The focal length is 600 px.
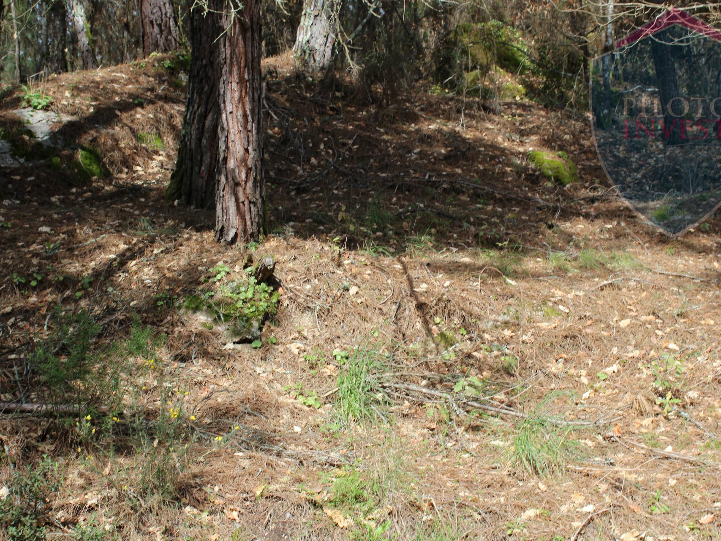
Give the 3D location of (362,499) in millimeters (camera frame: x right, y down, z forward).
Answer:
(12, 1271, 3340)

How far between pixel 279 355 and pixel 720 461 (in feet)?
10.1

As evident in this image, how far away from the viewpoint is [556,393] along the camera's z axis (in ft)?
14.7

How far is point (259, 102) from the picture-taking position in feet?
17.4

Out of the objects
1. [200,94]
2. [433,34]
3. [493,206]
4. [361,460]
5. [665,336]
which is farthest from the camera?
[433,34]

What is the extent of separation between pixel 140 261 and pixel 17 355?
139 centimetres

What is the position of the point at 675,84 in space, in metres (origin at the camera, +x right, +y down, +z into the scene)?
(3.64, -2.15, 6.93)

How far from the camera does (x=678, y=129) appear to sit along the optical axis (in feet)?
23.8

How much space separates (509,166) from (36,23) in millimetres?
15189

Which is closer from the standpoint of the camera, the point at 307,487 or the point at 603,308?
the point at 307,487

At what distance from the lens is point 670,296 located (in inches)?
223

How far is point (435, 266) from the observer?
596 cm

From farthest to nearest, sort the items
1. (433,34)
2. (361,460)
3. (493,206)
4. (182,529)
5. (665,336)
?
(433,34) → (493,206) → (665,336) → (361,460) → (182,529)

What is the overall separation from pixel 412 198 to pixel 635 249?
2.72 m

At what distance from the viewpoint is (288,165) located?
27.1 feet

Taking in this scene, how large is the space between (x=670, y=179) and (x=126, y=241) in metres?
6.83

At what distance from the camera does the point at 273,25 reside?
12892 mm

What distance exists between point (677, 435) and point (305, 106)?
7.61 metres

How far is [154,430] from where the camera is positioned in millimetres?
3694

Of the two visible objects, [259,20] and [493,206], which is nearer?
[259,20]

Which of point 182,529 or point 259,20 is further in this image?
point 259,20

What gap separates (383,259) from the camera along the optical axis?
593 cm

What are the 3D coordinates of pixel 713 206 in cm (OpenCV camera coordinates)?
(468, -85, 796)
